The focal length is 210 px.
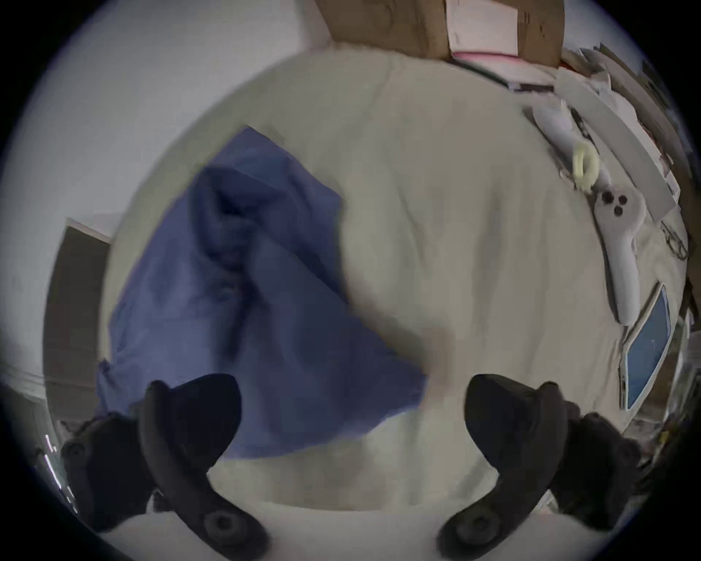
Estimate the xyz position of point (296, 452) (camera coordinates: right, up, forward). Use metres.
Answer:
(-0.040, -0.126, 0.115)

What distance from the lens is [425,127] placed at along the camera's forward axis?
0.520ft

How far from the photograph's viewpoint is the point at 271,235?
0.544 ft

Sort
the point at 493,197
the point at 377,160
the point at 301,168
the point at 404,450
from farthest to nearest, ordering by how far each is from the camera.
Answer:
the point at 301,168, the point at 377,160, the point at 493,197, the point at 404,450

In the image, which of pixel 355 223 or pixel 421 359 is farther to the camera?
pixel 355 223

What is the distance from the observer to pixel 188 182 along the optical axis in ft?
0.929

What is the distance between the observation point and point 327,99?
22.0 cm

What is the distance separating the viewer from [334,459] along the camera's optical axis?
10.7 cm

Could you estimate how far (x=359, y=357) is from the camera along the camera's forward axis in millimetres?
117

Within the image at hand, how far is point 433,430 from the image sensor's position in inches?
3.84

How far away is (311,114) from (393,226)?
21.3 cm

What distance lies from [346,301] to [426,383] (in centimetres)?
7.3

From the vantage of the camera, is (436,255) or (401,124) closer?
(436,255)

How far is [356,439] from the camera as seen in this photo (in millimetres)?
108

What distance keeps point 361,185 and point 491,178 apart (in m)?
0.108

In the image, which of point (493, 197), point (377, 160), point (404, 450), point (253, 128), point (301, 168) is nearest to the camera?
point (404, 450)

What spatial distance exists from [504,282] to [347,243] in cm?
11.1

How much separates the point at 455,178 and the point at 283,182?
0.155 meters

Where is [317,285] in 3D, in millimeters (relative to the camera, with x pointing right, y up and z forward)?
(-22, -3, 138)

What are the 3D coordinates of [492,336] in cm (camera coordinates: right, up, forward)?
(8.6, -3.4, 10.3)

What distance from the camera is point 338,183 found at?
0.165 meters

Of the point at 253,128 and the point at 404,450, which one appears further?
the point at 253,128

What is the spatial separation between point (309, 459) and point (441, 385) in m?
0.106
